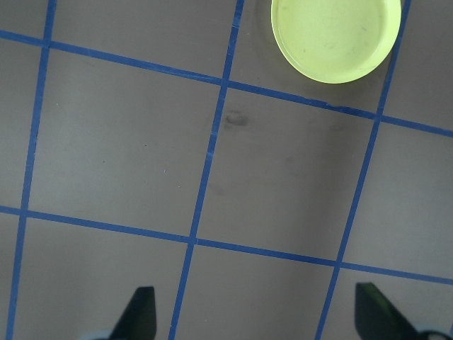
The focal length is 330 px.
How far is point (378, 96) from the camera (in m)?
0.488
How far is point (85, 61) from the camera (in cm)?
44.2
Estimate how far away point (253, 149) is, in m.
0.484
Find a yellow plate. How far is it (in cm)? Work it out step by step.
Location: (335, 40)
Endpoints: (277, 41), (394, 41)
Span in the image = 394 - 277 = 117 px
True span ≈ 16.8 cm
Distance from the camera = focal length × true span / span in the image = 330 × 16.8 / 117 = 47.4 cm
